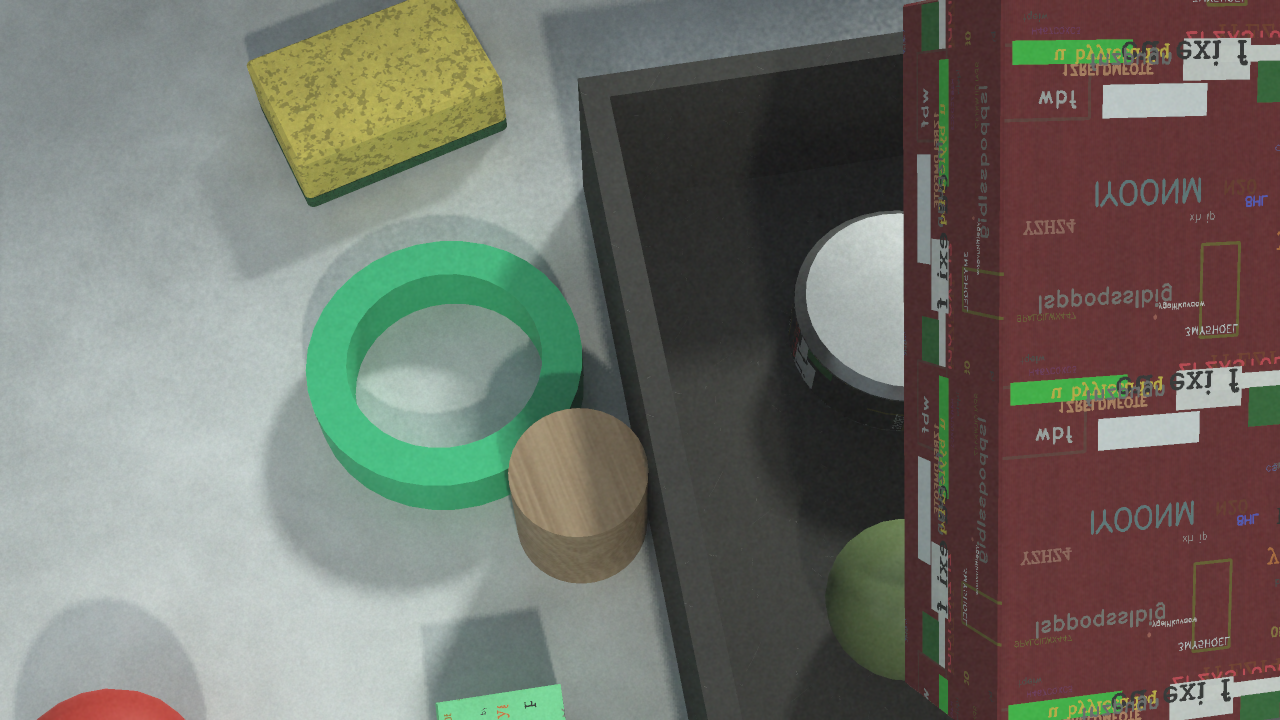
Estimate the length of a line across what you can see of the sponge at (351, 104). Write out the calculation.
Physical size ≈ 9.4 cm
Edges: (275, 136), (484, 51)
Size in the image = sqrt((484 - 275)^2 + (136 - 51)^2) = 226 px
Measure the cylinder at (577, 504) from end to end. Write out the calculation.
Physical size ≈ 6.6 cm
Edges: (577, 408), (577, 582)
Size in the image = 582 - 408 = 174 px
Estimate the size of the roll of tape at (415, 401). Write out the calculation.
Physical size ≈ 10.9 cm
Edges: (354, 477), (528, 263)
Size in the image = sqrt((528 - 354)^2 + (477 - 263)^2) = 276 px
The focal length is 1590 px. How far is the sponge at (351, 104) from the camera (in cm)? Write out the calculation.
Depth = focal length * physical size / size in the image = 1590 * 9.4 / 226 = 66.1 cm
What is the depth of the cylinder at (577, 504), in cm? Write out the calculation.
Depth = focal length * physical size / size in the image = 1590 * 6.6 / 174 = 60.3 cm
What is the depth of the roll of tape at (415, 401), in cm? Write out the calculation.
Depth = focal length * physical size / size in the image = 1590 * 10.9 / 276 = 62.8 cm
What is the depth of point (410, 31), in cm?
67.9
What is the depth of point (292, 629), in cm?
59.2
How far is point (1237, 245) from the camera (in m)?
0.42
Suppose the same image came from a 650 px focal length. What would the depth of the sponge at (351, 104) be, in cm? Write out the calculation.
Depth = focal length * physical size / size in the image = 650 * 9.4 / 226 = 27.0 cm
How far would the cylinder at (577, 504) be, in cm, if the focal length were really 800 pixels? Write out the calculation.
Depth = focal length * physical size / size in the image = 800 * 6.6 / 174 = 30.3 cm
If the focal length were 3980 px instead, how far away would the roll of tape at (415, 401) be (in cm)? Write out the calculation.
Depth = focal length * physical size / size in the image = 3980 * 10.9 / 276 = 157.2 cm
